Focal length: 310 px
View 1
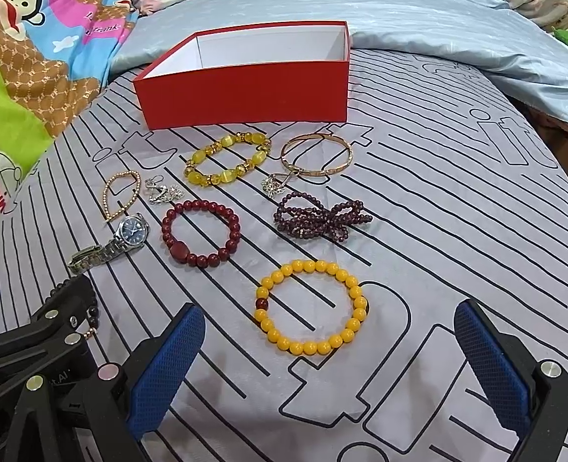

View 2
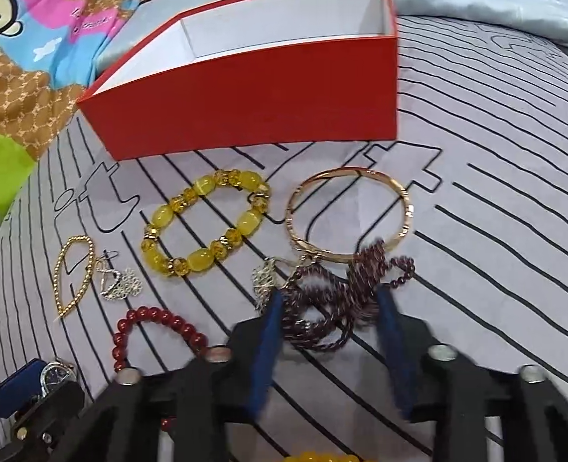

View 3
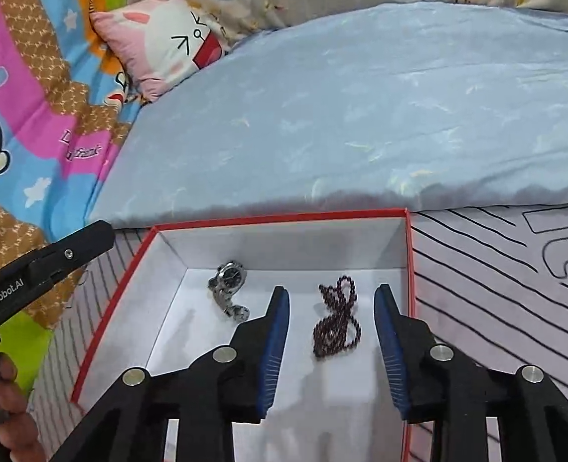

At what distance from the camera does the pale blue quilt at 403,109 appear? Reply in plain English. 33.6 centimetres or so.
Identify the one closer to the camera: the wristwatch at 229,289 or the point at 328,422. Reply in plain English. The nearer one is the point at 328,422.
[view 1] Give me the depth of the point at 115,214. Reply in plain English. 24.0 centimetres from the camera.
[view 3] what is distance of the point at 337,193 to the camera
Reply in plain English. Depth: 27.0 centimetres.
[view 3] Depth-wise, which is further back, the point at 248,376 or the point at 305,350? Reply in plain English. the point at 305,350
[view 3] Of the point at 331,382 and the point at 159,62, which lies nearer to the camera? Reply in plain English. It's the point at 331,382.
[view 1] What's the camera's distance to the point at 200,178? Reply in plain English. About 25.2 centimetres.
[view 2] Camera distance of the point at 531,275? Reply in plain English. It's 10.5 centimetres away.
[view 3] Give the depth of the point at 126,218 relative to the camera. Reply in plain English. It's roughly 37.6 centimetres from the lens.
